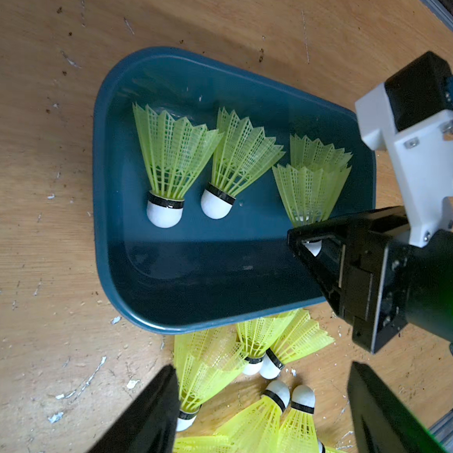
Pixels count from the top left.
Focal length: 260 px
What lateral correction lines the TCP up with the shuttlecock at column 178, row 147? 53 millimetres left.
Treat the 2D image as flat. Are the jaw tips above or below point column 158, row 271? Below.
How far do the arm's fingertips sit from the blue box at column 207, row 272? 157 millimetres.
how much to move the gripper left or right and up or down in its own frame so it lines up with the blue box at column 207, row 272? 45 millimetres left; 59 millimetres down.
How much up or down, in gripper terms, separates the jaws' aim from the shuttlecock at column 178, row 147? 52 millimetres up.
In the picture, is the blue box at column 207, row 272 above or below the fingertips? Above.
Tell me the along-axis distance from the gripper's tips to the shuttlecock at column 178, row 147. 121 millimetres.
